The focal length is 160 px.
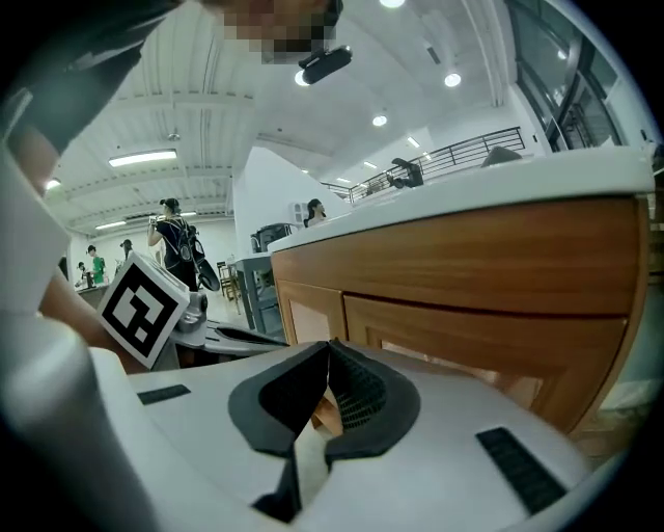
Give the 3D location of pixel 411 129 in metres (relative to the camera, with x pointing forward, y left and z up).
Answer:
(4.386, -2.935, 4.793)

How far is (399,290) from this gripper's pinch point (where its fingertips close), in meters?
0.082

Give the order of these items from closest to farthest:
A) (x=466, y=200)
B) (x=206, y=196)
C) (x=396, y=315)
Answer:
(x=466, y=200) → (x=396, y=315) → (x=206, y=196)

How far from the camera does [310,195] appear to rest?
14.652 ft

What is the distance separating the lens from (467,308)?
9.4 centimetres

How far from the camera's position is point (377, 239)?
0.492 feet

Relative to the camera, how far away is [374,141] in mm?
5221

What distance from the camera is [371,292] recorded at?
0.546ft

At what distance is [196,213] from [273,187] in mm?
2836

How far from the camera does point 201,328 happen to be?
0.126m

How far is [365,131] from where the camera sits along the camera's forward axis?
4.810 m

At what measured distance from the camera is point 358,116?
4.135 meters

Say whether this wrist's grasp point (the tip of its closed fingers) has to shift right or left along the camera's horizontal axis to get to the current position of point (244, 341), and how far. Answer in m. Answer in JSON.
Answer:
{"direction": "left", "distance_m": 0.090}

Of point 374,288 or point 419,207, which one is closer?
point 419,207

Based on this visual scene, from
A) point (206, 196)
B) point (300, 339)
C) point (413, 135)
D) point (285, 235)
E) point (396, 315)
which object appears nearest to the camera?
point (396, 315)

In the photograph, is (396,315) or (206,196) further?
(206,196)

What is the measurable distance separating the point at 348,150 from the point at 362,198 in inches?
83.92

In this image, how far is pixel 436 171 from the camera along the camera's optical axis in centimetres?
435.5

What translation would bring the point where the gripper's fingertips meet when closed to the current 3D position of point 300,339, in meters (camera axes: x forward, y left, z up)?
(0.245, 0.070, -0.143)

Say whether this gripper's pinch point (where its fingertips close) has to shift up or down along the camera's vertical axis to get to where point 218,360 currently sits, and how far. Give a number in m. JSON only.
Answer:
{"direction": "down", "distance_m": 0.040}

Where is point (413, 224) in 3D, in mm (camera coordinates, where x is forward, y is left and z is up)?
(120, -68, 29)

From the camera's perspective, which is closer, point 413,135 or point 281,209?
point 281,209

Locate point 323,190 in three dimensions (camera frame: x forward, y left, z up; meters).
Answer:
(4.838, 0.286, 2.236)

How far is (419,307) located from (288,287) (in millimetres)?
284

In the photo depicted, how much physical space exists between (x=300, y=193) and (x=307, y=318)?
444.7 centimetres

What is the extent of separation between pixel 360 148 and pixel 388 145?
116.4 centimetres

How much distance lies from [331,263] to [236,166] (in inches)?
140.37
